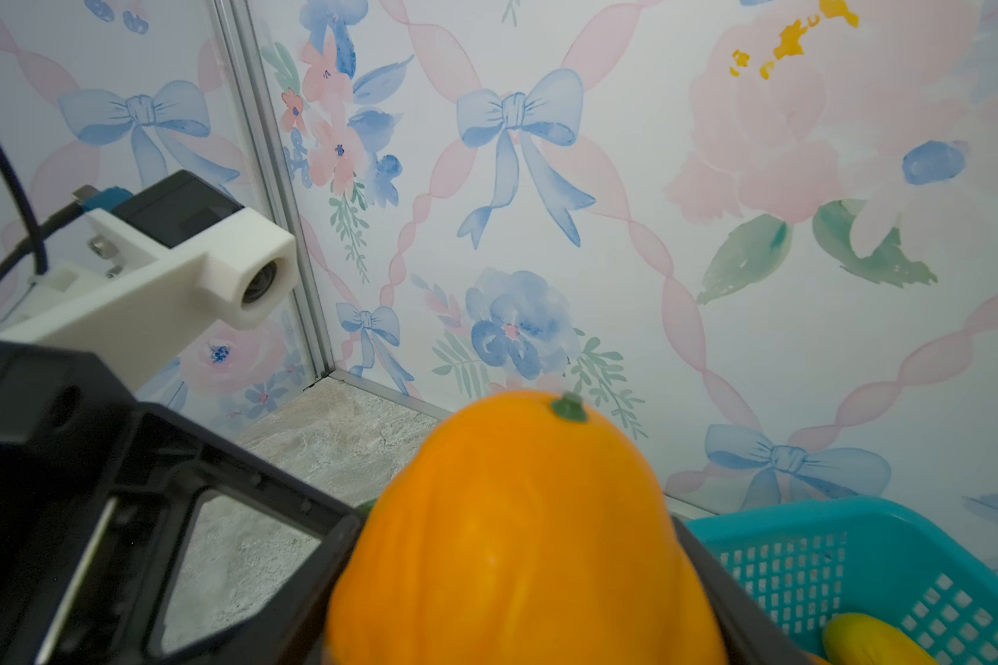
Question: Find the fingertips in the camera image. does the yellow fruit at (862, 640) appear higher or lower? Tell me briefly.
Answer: The yellow fruit at (862, 640) is lower in the camera image.

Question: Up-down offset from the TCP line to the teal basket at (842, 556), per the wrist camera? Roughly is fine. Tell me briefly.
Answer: 21 centimeters down.

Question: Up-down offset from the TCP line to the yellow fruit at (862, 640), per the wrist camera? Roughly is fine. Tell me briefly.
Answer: 23 centimeters down.

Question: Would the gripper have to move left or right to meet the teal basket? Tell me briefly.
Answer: From what I can see, right.

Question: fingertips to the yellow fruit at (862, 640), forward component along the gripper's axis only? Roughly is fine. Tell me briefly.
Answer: Estimated 9 centimeters.

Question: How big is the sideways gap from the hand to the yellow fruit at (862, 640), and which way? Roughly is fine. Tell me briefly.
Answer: 24 centimeters right, more or less.

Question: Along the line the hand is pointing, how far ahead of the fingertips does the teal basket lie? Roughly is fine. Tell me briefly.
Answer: About 13 centimeters along the axis.

